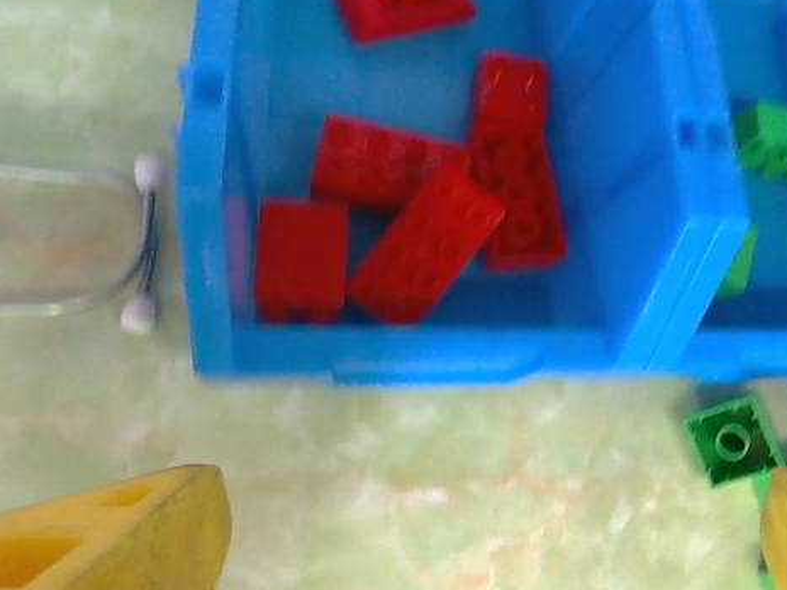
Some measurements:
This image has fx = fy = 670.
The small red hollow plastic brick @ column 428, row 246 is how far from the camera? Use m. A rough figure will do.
About 0.26 m.
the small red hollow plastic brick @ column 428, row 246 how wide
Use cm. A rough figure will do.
About 3 cm.
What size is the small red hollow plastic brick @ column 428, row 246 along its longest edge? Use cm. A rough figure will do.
About 6 cm.
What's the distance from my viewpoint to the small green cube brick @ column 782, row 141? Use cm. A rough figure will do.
About 33 cm.
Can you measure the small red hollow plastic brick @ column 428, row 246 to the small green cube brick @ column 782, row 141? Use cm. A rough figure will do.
About 19 cm.
